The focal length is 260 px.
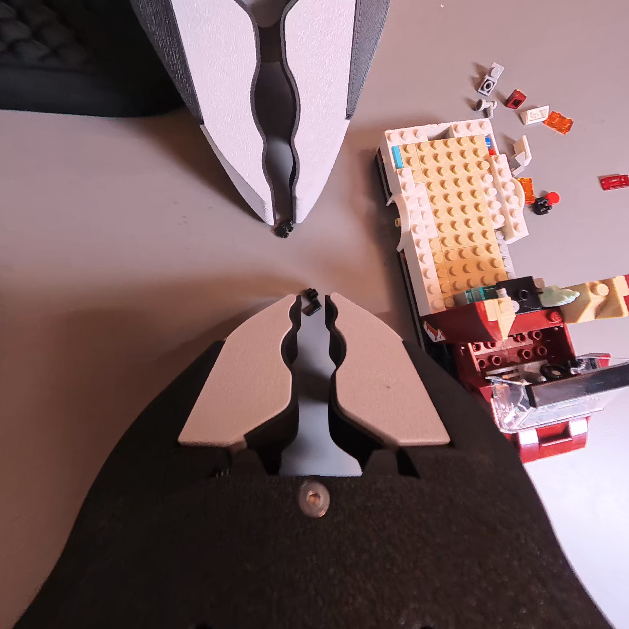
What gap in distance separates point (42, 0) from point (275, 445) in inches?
10.20

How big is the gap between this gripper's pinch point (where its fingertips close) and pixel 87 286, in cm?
12.6

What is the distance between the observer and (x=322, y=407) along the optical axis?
147 mm

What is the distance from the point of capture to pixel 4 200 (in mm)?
150

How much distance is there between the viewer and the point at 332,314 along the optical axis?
122 millimetres

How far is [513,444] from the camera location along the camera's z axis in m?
0.117

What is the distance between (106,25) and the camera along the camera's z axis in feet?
0.476

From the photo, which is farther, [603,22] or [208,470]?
[603,22]

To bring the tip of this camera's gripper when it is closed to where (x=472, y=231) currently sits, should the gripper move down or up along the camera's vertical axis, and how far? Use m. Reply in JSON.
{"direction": "up", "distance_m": 0.037}

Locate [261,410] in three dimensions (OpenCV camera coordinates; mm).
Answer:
(-14, 26, 71)

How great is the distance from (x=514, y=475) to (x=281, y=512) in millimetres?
50

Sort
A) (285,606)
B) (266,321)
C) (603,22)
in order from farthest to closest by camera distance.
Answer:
(603,22)
(266,321)
(285,606)

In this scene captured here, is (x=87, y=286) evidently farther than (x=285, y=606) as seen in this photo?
Yes

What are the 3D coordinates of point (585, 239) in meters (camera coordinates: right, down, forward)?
(0.174, -0.048, 0.170)

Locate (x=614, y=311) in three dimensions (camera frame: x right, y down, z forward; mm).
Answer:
(119, -1, 105)

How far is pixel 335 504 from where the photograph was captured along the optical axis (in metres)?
0.049

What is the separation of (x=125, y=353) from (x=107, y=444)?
0.047 meters

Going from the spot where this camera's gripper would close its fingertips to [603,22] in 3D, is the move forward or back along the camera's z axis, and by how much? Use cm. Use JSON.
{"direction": "forward", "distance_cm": 4.8}

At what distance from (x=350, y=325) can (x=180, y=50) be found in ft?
0.394

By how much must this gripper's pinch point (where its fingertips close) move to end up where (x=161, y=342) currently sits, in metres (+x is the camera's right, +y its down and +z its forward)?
(-0.084, 0.024, 0.002)

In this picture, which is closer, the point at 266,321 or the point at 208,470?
the point at 208,470

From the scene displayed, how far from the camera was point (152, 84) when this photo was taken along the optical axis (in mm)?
149

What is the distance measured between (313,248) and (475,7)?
21.3 centimetres

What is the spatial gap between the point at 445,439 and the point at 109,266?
0.590 ft

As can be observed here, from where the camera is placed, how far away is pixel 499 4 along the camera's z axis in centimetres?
18.8

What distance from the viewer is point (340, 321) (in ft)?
0.348

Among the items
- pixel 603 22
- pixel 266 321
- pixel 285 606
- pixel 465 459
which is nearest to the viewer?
pixel 285 606
